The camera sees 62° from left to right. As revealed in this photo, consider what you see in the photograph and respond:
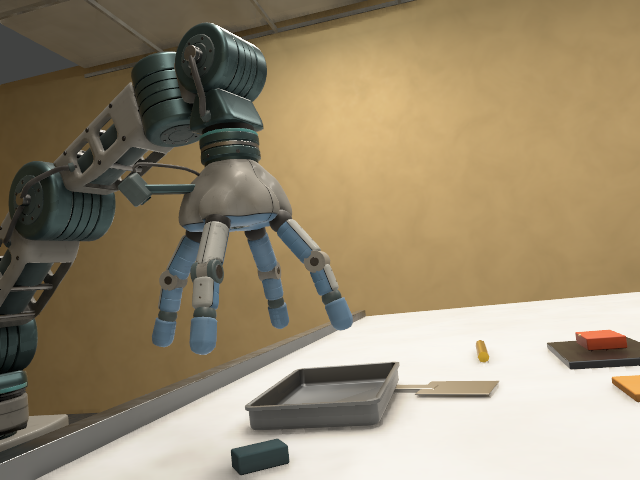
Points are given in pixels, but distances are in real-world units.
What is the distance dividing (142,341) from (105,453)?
5.059m

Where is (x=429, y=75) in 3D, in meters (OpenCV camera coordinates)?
(0.984, -1.478, 4.760)

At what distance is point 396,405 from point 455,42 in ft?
15.145

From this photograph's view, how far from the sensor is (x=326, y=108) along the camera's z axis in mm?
4993

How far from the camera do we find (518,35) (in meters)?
4.580

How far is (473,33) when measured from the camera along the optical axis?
4680 mm

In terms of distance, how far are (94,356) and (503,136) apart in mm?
4549

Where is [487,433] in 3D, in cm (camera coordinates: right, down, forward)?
(17.0, 19.6, 53.6)

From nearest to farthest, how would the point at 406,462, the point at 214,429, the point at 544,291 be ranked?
the point at 406,462 → the point at 214,429 → the point at 544,291

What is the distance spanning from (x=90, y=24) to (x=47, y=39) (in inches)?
20.73

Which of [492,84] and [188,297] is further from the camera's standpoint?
[188,297]

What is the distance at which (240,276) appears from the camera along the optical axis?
16.822ft

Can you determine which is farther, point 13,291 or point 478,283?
point 478,283

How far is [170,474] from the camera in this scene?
515 millimetres

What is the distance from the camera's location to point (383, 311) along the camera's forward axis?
15.595 feet

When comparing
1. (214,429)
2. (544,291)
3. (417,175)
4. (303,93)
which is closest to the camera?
(214,429)

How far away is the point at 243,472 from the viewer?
1.608ft

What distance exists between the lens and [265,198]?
1.600ft

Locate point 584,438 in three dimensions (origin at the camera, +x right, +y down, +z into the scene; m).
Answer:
(0.245, 0.184, 0.491)

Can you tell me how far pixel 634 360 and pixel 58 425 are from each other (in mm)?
958

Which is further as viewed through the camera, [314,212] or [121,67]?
[121,67]

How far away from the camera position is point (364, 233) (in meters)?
4.836

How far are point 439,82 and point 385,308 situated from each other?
6.819 ft
